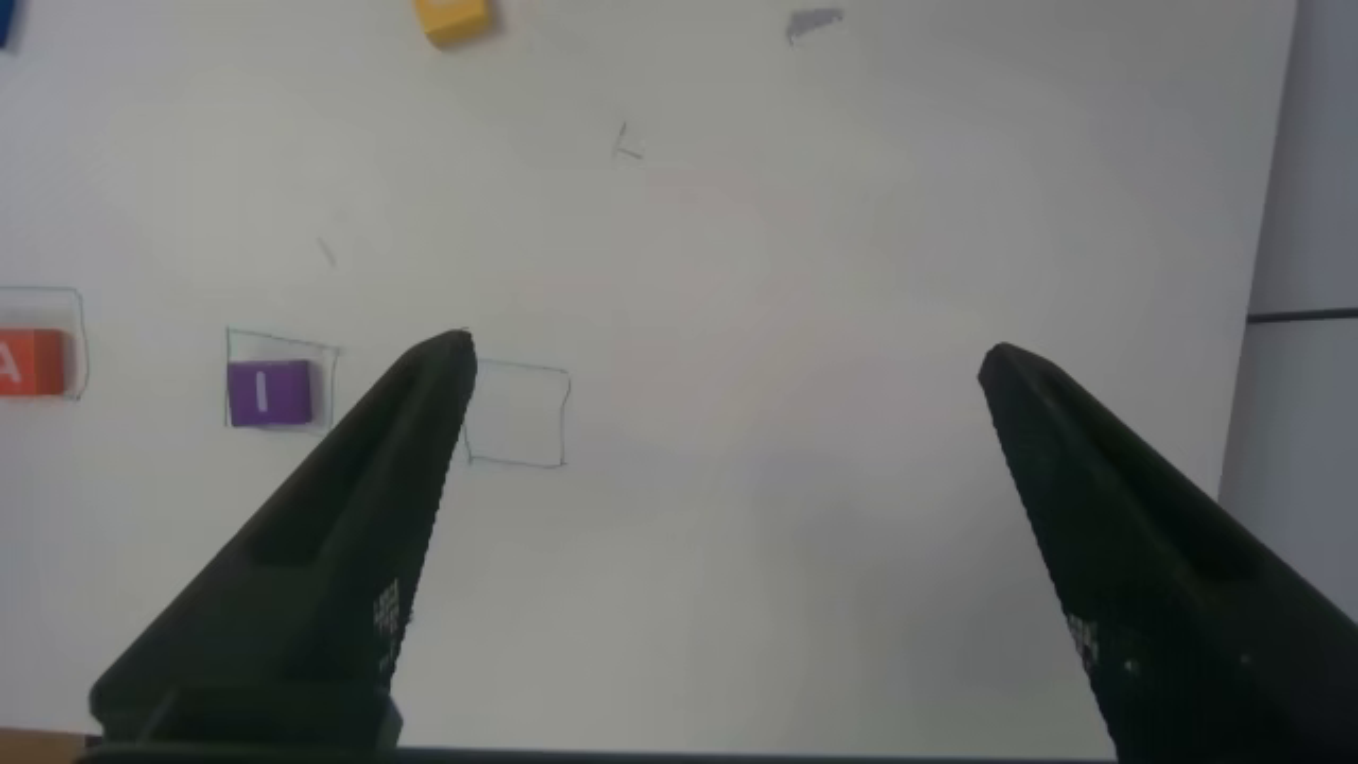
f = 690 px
Tell me how wide the block at 266,383 is.
1) 4 centimeters
2) 2 centimeters
1) 4 centimeters
depth from camera for the block at 266,383
1) 31 centimeters
2) 20 centimeters
3) 46 centimeters
1) 31 centimeters
